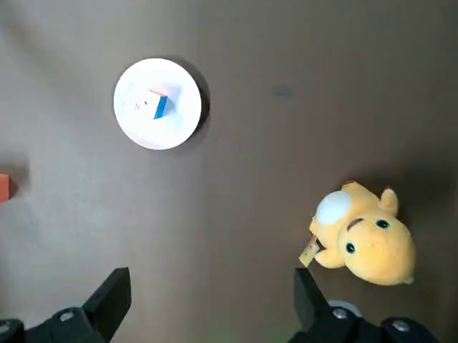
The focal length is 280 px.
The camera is 23 inches above the table.
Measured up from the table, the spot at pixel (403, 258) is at 9 inches.
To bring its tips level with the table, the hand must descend 18 inches.
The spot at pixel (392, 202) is 4 inches above the table.
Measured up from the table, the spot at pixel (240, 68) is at 0 inches.
